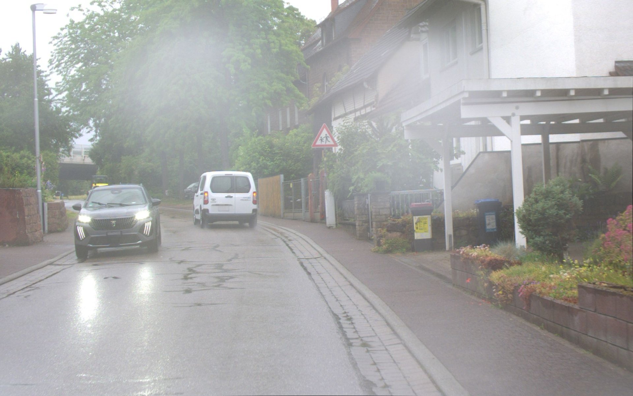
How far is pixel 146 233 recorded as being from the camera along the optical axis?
80.9 ft

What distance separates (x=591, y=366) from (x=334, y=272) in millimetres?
10181

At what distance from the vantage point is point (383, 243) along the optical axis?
22.9 m

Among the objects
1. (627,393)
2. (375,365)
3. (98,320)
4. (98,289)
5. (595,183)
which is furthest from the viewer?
(595,183)

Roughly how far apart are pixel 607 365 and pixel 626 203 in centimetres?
1416

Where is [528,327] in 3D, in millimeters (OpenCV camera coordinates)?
(2049, 1262, 10786)

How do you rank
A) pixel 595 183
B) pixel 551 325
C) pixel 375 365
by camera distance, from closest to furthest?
pixel 375 365, pixel 551 325, pixel 595 183

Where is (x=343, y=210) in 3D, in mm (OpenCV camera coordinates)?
(825, 466, 32409)

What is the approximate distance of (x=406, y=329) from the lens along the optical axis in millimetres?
11236

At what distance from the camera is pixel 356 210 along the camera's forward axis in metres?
30.3

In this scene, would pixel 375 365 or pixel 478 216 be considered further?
pixel 478 216

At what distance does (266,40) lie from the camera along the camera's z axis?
59.2 meters

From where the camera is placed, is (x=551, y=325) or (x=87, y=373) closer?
(x=87, y=373)

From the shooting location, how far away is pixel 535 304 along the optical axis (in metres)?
11.0

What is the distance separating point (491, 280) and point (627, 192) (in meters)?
10.5

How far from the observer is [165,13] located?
6945cm

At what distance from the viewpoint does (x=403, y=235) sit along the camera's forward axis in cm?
2203

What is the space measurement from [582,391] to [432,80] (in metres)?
26.9

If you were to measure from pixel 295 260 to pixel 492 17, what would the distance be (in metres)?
8.67

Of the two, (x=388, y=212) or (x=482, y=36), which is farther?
(x=482, y=36)

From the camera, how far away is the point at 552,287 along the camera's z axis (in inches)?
437

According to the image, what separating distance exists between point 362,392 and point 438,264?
1069 centimetres

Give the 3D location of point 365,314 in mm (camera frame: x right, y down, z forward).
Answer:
(580, 1367, 12951)
